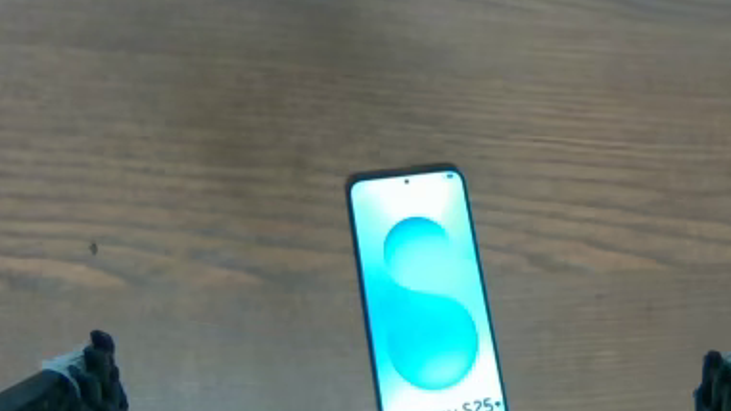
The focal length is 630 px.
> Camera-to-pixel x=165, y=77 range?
The camera is separated from pixel x=165, y=77 by 38.7 centimetres.
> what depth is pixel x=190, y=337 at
In camera coordinates, pixel x=190, y=337 has a depth of 35.6 centimetres.
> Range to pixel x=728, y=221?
Seen from the camera, pixel x=728, y=221 lies at a depth of 42.5 centimetres.
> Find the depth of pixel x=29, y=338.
Relative to the camera, pixel x=29, y=338 sits at a depth of 34.3 centimetres.
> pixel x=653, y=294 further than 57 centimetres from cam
no
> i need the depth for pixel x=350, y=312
The estimated depth of pixel x=350, y=312 from the camera is 37.1 centimetres.
